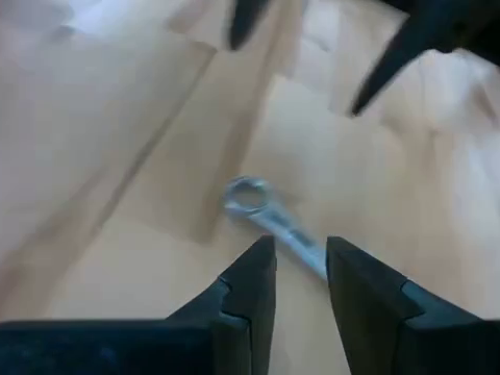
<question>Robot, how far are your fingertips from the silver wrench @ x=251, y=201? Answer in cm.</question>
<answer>6.3 cm</answer>
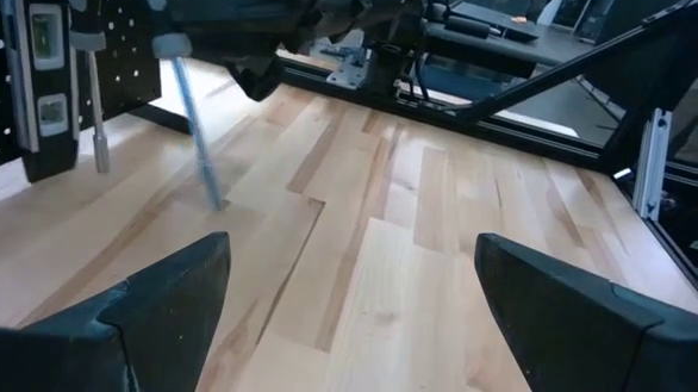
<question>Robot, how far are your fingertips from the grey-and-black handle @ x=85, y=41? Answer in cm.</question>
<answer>25.6 cm</answer>
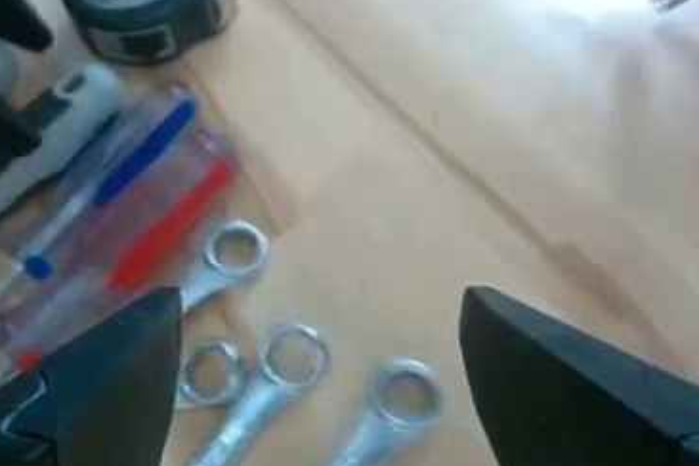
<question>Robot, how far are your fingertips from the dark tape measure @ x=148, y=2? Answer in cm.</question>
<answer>19.2 cm</answer>
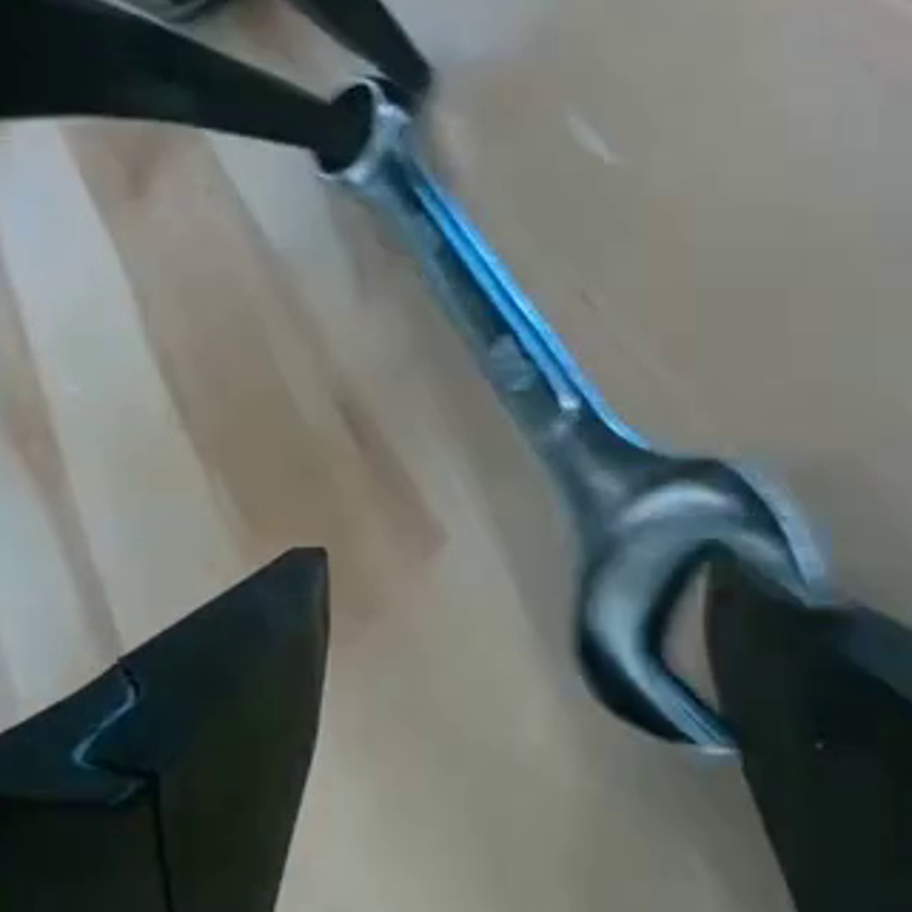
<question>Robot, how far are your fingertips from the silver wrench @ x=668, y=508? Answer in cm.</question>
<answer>1.9 cm</answer>
